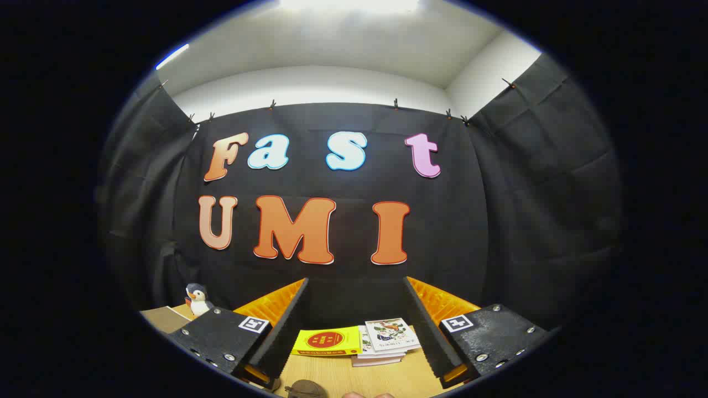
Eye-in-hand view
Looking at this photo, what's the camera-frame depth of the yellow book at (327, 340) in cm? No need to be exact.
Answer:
About 43 cm.
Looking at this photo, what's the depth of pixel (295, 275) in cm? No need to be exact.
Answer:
About 72 cm.
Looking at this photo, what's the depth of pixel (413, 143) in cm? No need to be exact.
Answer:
About 95 cm.
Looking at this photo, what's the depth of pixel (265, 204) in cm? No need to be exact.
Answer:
About 80 cm.
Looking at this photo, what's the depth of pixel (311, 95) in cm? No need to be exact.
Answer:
About 139 cm.
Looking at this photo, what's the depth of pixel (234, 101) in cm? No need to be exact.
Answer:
About 125 cm.
